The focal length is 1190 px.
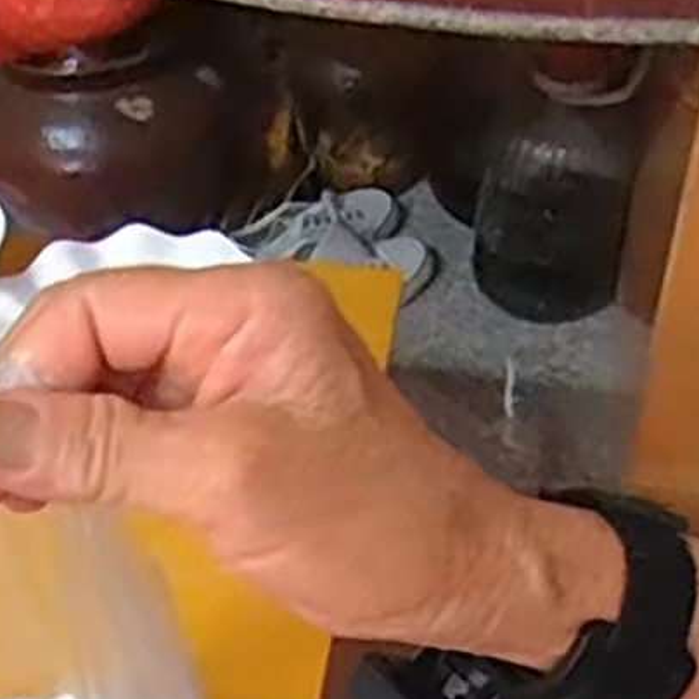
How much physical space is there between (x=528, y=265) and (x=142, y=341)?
1105 mm

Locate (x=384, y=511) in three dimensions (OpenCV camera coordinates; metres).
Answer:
(0.007, 0.034, 0.247)

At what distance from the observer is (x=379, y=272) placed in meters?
1.340

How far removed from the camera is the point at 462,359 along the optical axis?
4.368ft

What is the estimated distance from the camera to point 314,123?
155.4cm

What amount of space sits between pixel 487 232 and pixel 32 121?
1.659ft

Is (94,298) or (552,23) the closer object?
(94,298)

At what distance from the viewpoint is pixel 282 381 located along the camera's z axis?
0.814 feet

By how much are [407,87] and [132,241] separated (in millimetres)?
725

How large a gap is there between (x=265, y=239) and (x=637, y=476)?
0.520 metres

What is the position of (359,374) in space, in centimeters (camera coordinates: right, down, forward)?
(0.2, 0.5, 25.3)

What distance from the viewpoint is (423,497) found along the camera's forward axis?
25.3cm

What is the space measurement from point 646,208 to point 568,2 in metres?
0.460

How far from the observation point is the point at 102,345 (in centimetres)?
25.9

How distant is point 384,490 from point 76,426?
0.066 m

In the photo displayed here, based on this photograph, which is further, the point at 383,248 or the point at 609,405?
the point at 383,248

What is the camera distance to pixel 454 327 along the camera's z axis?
1.345 metres

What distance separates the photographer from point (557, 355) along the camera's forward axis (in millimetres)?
1316

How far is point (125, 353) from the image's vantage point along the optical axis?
10.20 inches

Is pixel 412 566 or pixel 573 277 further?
pixel 573 277

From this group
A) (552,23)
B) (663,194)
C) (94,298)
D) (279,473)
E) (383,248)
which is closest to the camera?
(279,473)

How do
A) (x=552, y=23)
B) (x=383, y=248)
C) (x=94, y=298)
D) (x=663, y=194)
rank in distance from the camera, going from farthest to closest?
(x=383, y=248) → (x=663, y=194) → (x=552, y=23) → (x=94, y=298)

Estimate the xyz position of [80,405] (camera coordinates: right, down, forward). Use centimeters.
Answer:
(-5.7, 1.2, 24.7)
